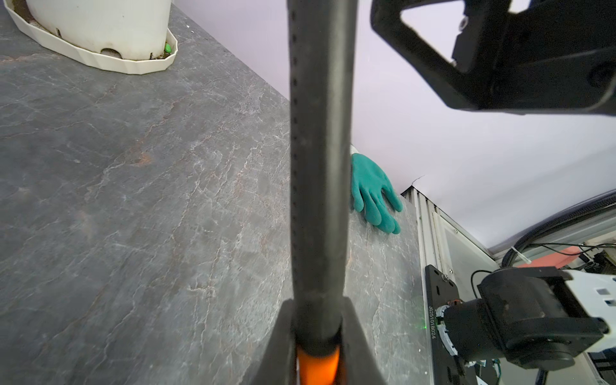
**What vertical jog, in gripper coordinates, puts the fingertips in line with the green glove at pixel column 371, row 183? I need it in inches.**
Down 3 inches.

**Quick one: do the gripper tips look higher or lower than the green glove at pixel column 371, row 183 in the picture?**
Lower.

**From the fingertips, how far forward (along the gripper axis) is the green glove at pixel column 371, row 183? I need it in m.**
Approximately 0.30 meters.

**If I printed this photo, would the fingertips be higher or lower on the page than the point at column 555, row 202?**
Lower.

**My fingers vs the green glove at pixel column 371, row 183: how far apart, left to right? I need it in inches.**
Right 4 inches.

